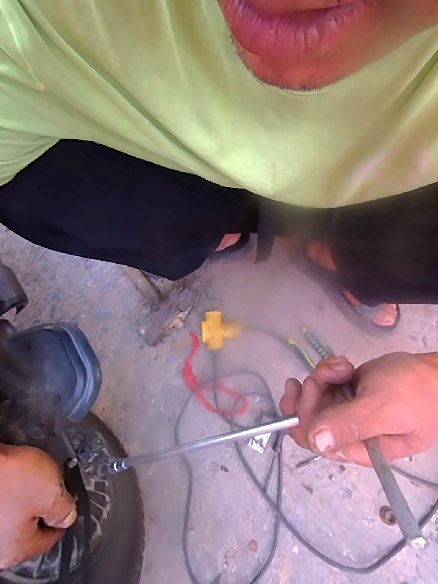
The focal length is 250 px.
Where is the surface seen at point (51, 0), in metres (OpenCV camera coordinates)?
(-0.092, -0.160, 0.138)

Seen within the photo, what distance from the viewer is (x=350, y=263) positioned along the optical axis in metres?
0.495

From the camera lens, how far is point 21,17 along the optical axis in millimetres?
139

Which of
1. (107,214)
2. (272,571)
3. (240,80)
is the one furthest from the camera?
(272,571)

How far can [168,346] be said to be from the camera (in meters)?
0.572

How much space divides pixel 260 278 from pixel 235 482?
421 millimetres

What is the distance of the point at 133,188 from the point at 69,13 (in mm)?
198

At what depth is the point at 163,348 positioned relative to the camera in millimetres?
570

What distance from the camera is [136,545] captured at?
359mm

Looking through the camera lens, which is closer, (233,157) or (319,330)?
(233,157)

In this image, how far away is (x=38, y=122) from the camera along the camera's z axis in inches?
7.49

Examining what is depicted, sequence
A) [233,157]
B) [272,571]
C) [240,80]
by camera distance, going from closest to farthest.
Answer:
[240,80] < [233,157] < [272,571]

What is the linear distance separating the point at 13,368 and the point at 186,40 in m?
0.397

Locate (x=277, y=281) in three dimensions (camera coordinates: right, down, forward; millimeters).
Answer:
(140, -25, 607)

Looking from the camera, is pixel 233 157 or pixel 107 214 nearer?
pixel 233 157

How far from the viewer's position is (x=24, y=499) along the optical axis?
0.669 feet

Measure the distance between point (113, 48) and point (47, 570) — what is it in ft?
1.531

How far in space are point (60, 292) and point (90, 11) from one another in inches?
24.25

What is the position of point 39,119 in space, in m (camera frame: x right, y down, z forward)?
(-0.135, -0.129, 0.189)

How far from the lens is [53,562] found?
0.266m

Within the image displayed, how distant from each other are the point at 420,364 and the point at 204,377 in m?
0.412

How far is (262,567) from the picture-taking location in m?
0.424

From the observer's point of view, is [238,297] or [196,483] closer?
[196,483]
